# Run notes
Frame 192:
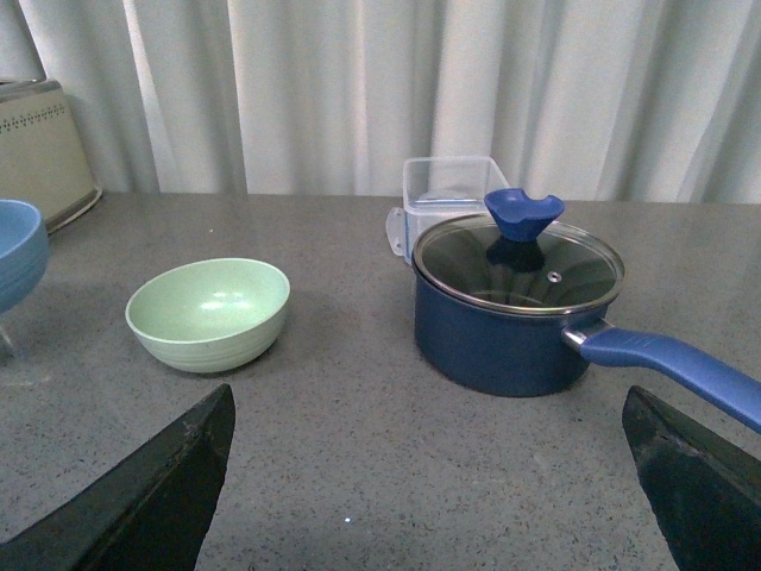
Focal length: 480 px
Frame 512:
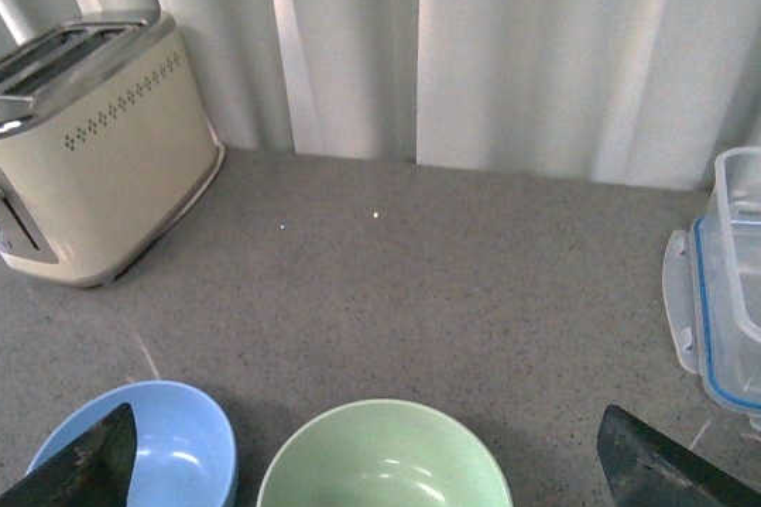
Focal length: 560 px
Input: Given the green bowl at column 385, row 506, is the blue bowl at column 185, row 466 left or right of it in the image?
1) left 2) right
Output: 1
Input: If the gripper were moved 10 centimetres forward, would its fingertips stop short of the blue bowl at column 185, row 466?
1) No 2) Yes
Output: 2
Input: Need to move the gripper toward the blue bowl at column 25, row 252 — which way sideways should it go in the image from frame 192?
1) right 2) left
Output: 2
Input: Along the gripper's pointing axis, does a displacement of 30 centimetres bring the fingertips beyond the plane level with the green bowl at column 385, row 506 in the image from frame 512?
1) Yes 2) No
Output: 1
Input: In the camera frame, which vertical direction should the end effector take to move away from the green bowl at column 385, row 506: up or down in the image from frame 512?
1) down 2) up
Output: 2
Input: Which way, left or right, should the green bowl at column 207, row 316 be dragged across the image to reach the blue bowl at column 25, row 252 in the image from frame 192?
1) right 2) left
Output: 2
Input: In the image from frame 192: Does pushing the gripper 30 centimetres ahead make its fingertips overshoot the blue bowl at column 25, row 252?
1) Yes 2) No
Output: 1
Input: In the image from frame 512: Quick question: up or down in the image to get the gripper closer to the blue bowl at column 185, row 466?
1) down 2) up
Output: 1
